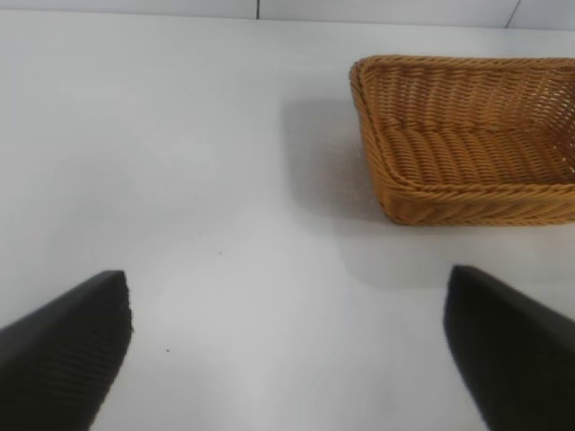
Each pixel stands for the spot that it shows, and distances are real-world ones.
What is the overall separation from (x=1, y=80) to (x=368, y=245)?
0.46 m

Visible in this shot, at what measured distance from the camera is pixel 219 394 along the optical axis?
0.35m

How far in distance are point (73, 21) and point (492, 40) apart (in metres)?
0.60

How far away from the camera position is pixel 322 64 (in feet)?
2.05

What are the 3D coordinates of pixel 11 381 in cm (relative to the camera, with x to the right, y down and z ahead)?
(-4.5, 2.8, 7.4)

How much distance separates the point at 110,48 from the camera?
0.60 metres

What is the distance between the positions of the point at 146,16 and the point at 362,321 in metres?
0.52

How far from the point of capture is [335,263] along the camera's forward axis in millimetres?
435

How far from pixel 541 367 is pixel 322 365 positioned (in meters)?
0.31

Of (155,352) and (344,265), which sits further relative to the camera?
(344,265)

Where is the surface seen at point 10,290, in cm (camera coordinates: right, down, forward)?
(-23.5, 7.3, 38.8)

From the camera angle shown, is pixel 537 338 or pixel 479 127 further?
pixel 479 127

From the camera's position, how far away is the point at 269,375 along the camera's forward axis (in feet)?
1.20

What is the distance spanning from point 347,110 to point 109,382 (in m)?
0.50

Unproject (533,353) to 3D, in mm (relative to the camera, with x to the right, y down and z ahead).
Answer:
(44, 28, 86)

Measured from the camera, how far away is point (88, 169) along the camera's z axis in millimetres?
475

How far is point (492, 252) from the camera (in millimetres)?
460

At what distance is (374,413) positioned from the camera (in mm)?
356

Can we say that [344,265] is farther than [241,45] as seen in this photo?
No

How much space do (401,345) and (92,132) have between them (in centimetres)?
38.3

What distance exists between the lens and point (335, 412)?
35.3 cm

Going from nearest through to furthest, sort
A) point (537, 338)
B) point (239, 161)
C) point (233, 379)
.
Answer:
1. point (537, 338)
2. point (233, 379)
3. point (239, 161)

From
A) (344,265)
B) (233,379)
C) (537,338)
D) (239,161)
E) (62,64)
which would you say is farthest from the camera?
(62,64)
